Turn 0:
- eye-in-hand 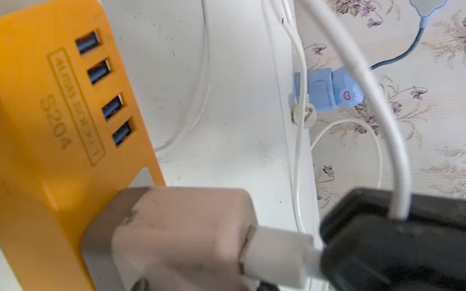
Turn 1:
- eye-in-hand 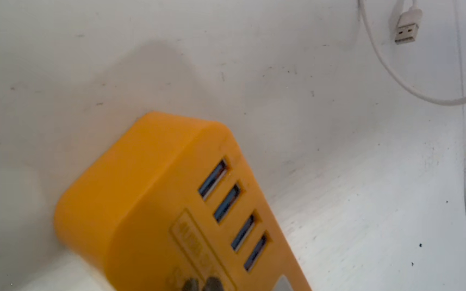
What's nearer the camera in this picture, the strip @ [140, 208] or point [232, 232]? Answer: strip @ [140, 208]
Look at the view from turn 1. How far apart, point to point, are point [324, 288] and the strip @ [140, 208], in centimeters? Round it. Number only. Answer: 16
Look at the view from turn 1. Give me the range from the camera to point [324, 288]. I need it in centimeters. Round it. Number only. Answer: 22
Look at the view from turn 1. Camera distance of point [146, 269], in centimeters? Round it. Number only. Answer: 9
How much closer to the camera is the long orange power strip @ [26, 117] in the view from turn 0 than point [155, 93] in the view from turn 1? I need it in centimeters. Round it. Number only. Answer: 4
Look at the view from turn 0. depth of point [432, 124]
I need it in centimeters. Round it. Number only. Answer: 67
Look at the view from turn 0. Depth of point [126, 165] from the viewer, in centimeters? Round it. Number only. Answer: 12
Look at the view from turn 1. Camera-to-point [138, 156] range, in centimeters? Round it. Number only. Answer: 10
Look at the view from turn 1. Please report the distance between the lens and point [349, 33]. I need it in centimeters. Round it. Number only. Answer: 21
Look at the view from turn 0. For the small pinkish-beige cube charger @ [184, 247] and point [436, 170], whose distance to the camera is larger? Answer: point [436, 170]
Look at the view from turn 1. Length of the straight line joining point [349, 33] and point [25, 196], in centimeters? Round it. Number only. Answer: 18
